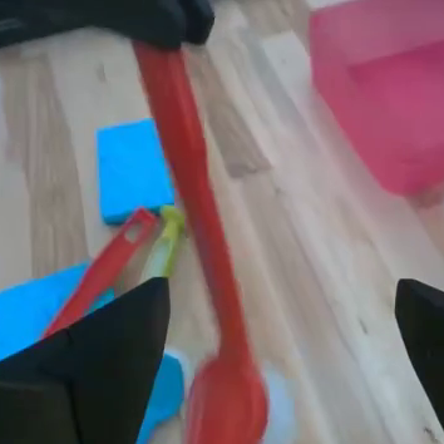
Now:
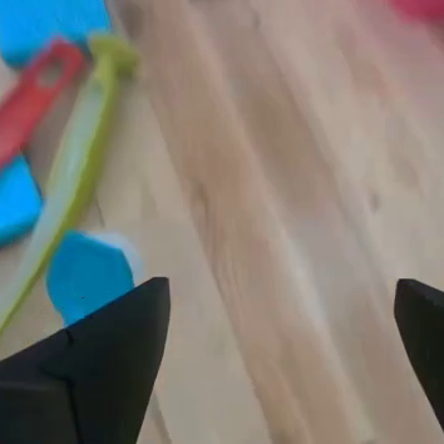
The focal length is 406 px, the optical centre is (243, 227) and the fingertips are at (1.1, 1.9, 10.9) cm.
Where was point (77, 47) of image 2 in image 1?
[152, 214]
